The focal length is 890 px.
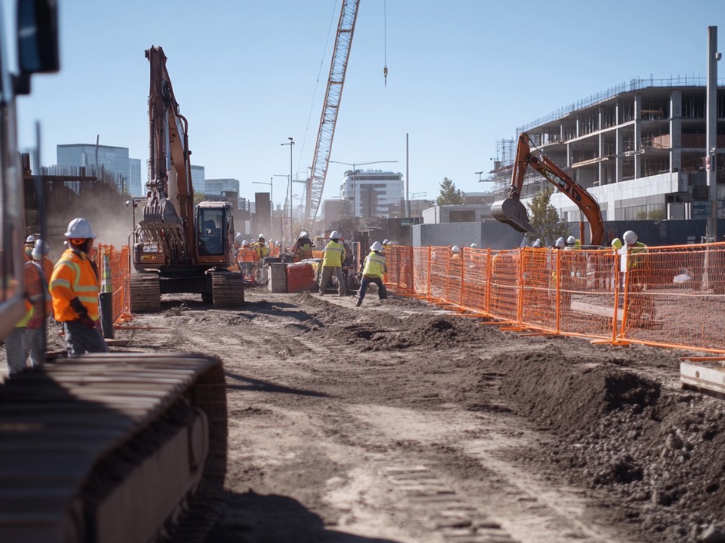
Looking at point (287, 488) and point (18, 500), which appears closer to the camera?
point (18, 500)

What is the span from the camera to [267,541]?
217 inches

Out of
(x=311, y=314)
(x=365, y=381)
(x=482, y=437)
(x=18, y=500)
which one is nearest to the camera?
(x=18, y=500)

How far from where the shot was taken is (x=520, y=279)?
17.6 m

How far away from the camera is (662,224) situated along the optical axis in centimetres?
4107

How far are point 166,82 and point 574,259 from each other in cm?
985

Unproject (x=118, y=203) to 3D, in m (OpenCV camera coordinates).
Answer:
(-11.99, -3.33, 43.85)

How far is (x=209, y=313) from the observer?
20.9 meters

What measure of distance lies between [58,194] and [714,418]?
98.0ft

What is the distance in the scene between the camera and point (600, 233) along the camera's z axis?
24079mm

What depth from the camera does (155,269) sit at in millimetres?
22696

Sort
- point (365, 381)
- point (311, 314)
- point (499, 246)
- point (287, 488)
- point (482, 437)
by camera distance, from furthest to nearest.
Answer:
point (499, 246)
point (311, 314)
point (365, 381)
point (482, 437)
point (287, 488)

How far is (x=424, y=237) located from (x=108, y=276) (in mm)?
41573

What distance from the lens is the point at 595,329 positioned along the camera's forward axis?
50.8 feet

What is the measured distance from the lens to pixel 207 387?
6.32m

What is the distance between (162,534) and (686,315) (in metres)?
10.6

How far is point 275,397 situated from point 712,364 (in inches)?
197

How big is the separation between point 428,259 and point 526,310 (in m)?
8.71

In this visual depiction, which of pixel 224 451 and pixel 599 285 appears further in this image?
pixel 599 285

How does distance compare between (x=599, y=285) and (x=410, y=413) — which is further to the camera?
(x=599, y=285)

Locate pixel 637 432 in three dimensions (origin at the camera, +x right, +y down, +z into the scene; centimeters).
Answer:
(253, 148, 822)

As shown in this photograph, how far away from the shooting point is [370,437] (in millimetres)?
8501

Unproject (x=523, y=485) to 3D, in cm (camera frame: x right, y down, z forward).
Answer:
(126, 168, 699)
